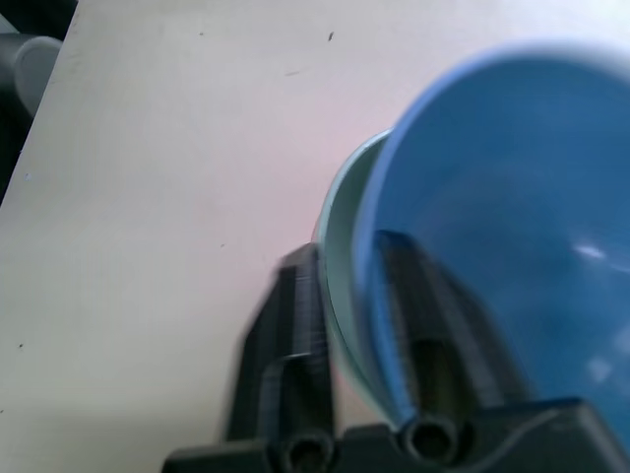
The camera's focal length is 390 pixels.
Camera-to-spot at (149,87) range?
Approximately 20.7 cm

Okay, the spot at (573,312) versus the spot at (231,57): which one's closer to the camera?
The spot at (573,312)

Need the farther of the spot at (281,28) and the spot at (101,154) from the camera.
The spot at (281,28)

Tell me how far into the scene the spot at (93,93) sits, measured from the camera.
Approximately 20.4 cm

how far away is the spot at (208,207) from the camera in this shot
Approximately 19.2 cm

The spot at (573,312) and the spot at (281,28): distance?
Approximately 20.8 cm

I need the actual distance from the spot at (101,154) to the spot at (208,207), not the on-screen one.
Approximately 6.1 cm

